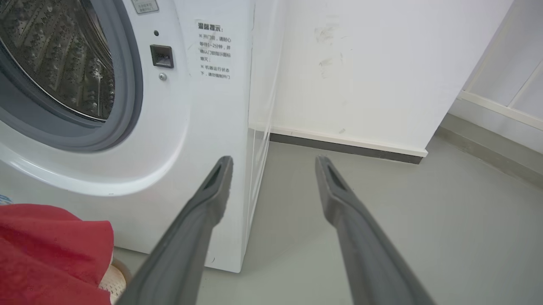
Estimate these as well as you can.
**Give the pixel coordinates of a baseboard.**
<348, 146>

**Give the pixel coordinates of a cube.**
No cube in view, so I can't say.

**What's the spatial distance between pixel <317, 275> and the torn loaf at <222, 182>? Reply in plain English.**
I'd need a view that shows the torn loaf, and this one doesn't.

